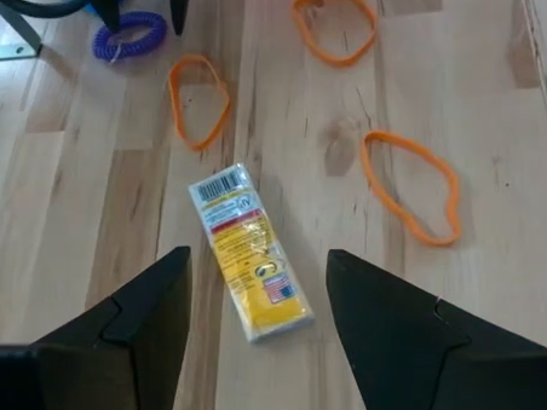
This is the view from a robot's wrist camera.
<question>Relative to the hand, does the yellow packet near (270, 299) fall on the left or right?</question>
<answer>right</answer>
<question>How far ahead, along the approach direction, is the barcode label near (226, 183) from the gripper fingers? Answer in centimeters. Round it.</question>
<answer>13</answer>
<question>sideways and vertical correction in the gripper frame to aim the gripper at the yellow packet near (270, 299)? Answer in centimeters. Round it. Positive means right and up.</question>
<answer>1, -6</answer>
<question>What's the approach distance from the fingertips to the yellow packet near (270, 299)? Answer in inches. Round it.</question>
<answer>3</answer>
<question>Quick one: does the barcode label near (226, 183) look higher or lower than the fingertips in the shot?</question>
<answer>Higher.</answer>
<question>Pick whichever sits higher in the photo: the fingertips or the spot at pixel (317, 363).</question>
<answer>The fingertips.</answer>
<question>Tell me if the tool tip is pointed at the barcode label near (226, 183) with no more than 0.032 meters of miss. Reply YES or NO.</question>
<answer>YES.</answer>
